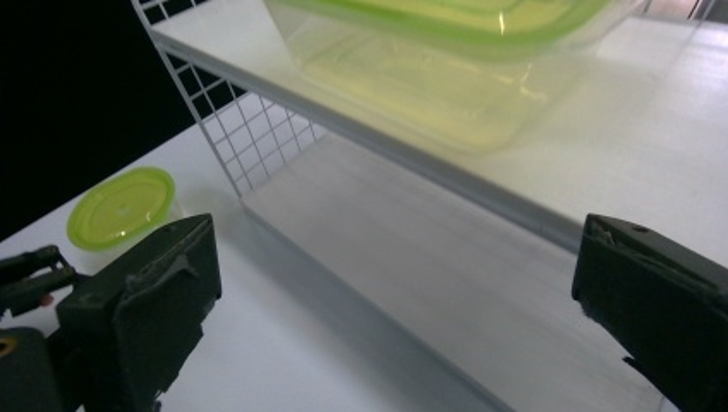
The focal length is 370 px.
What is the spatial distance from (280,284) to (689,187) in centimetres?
30.6

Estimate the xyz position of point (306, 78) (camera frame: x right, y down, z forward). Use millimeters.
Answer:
(-29, -66, 194)

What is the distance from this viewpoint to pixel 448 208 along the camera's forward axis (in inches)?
14.30

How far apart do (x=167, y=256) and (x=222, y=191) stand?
1.304ft

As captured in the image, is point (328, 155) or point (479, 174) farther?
point (328, 155)

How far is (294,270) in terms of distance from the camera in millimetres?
359

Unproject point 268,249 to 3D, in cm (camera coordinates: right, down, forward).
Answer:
(-9.6, 4.5, 38.0)

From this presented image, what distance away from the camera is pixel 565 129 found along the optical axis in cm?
14.3

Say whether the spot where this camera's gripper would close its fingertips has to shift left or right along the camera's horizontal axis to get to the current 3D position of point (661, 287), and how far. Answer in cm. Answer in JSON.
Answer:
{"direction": "right", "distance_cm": 4.4}

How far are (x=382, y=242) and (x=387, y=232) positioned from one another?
0.50 inches

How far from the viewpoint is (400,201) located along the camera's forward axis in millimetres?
377

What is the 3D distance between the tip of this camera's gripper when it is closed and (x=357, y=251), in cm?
23.5

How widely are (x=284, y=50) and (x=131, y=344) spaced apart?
0.195 meters

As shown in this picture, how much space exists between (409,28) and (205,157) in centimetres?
44.4

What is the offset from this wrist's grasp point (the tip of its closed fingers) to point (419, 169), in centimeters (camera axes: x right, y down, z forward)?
(1.4, -2.1, 3.9)

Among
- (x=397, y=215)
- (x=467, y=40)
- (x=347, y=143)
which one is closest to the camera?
(x=467, y=40)

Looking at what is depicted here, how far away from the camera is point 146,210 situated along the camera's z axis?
14.21 inches

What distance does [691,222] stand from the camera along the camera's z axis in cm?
11.1

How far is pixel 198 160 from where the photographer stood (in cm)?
49.0

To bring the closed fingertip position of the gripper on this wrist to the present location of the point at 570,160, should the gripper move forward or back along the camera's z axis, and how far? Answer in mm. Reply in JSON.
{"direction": "forward", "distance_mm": 20}

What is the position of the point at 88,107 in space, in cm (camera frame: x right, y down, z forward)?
(-52.2, -18.7, 70.3)

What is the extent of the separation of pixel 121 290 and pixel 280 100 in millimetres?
159

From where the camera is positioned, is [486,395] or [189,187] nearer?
[486,395]

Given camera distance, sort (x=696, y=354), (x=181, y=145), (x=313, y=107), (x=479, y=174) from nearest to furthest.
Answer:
(x=696, y=354) → (x=479, y=174) → (x=313, y=107) → (x=181, y=145)

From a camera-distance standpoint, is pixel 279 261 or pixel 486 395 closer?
pixel 486 395

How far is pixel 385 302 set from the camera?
308 millimetres

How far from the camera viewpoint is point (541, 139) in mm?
141
